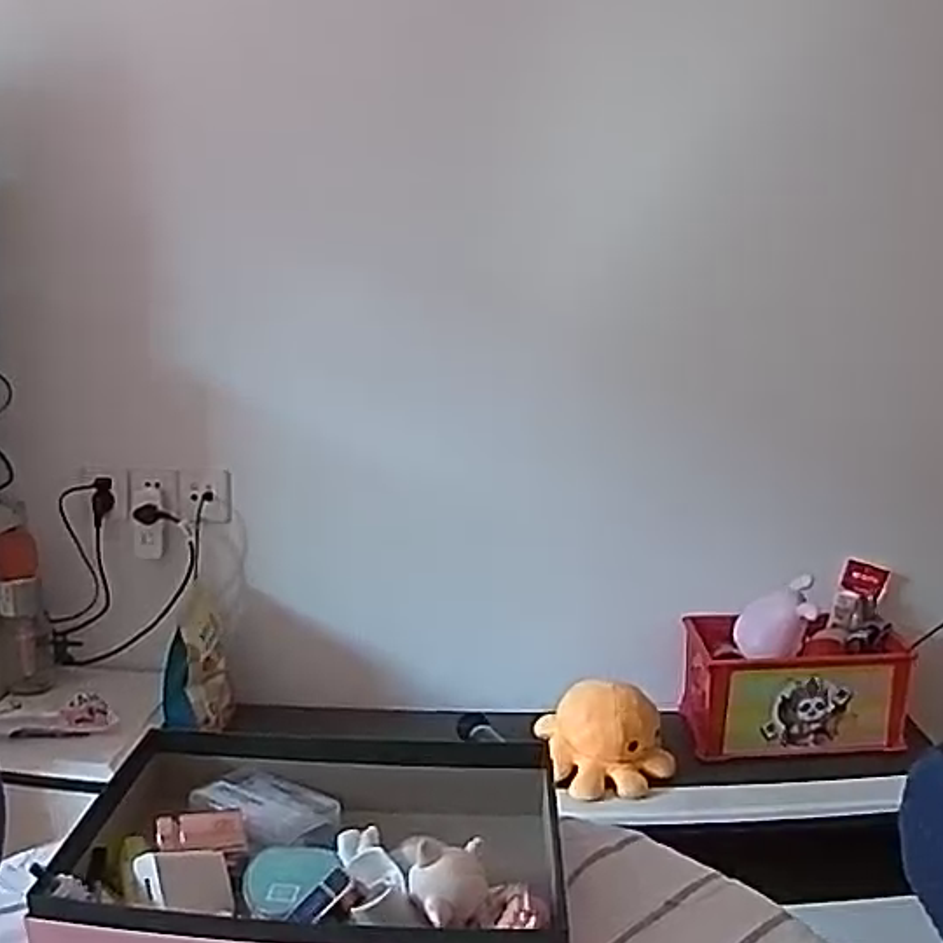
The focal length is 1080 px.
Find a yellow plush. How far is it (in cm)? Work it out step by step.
Position in the image: (605, 730)
Edges: (580, 681), (627, 796)
Size in the image = sqrt((627 - 580)^2 + (796 - 681)^2) = 124 px
True size: about 17.5 cm
Depth = focal length * true size / size in the image = 1080 * 17.5 / 124 = 152.4 cm
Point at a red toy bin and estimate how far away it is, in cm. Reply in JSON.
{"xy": [828, 699], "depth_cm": 149.1}
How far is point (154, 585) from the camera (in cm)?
171.2
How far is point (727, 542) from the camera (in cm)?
168.2
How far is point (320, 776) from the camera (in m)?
0.72
